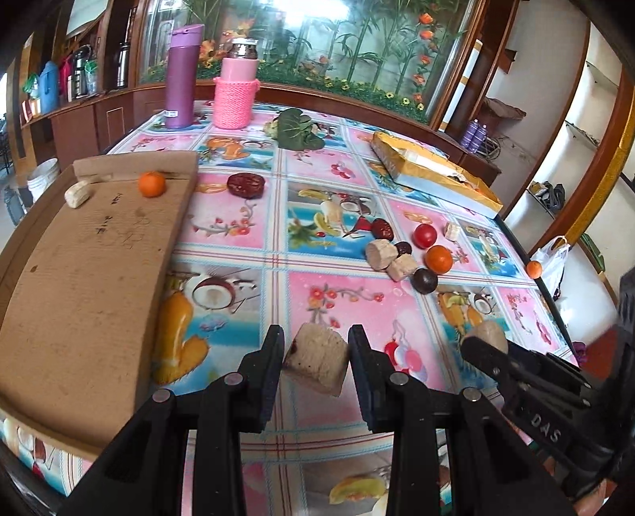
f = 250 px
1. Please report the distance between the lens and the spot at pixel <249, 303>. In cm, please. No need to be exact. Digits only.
18
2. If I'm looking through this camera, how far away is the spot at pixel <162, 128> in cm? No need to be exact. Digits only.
38
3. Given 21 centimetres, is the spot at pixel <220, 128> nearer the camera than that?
No
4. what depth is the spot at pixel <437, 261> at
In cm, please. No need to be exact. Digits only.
25
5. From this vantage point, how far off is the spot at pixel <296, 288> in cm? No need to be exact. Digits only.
20
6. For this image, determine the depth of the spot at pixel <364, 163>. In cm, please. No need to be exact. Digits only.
43
